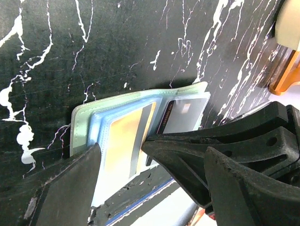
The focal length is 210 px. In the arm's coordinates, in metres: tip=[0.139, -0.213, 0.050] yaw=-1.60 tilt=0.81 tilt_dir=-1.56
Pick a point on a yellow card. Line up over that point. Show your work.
Yellow card: pixel (122, 136)
Spot straight below the gripper: (125, 127)
Error right in the picture ≈ -0.004 m
Error up in the picture ≈ -0.007 m
Picture right, in the arm's axes = (cos(yaw), sin(yaw)) = (cos(-1.60), sin(-1.60)) = (-0.029, -1.000)
Picture up, in the arm's axes = (-sin(yaw), cos(yaw)) = (1.000, -0.029)
Move = error right × picture right + error up × picture up = -0.004 × (-0.029, -1.000) + (-0.007) × (1.000, -0.029) = (-0.007, 0.004) m
New position = tip + move = (0.139, -0.213) + (-0.007, 0.004) = (0.132, -0.209) m
Distance to move = √((-0.007)² + 0.004²) = 0.008 m
Already lined up (within 0.02 m)? 0.008 < 0.02, so yes
